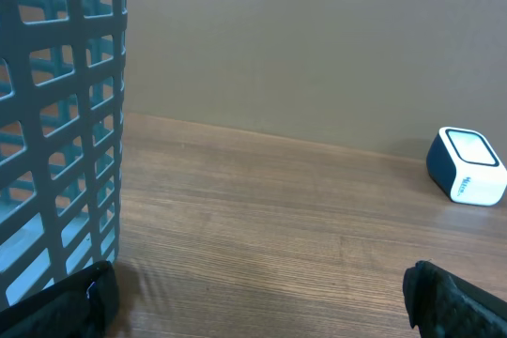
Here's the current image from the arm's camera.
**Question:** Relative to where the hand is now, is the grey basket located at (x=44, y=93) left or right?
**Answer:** Should be left.

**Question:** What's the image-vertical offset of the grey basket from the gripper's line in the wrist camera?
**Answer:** About 4.6cm up.

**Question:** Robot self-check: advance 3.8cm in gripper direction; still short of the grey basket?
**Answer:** yep

